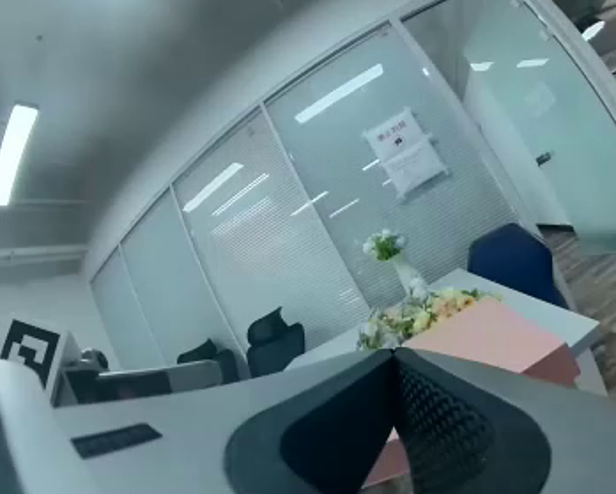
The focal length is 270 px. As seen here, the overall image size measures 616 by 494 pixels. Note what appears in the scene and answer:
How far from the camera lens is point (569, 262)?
5.474 ft

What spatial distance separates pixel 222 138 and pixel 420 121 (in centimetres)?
153.0

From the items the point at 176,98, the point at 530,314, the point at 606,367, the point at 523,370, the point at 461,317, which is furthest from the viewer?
the point at 176,98

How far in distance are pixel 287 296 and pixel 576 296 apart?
2071 mm

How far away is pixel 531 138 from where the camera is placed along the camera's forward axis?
1647mm

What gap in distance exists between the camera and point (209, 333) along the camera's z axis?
7.654 ft

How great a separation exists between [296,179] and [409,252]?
2.939 feet

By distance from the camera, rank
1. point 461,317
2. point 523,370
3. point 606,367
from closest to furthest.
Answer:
point 523,370, point 461,317, point 606,367

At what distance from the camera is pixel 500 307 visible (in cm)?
43.1

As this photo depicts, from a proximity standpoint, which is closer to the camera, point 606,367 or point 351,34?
point 606,367

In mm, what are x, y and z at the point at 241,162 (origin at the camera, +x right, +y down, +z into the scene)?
(-518, -625, 2022)

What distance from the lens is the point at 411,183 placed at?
1.466 m

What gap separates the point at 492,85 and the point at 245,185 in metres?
2.262

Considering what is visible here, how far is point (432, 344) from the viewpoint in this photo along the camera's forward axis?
490 mm

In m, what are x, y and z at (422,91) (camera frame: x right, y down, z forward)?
(0.664, -0.980, 1.390)

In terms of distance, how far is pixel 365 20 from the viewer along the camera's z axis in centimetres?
149.4

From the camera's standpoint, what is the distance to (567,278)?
1.507m

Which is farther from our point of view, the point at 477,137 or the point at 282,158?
the point at 282,158

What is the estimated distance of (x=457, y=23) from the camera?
4.425 feet

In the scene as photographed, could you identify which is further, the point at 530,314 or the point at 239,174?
the point at 239,174

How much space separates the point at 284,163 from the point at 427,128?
996 mm

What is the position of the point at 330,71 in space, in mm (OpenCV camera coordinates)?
(93, -1214, 1657)

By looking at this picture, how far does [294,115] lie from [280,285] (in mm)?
1196
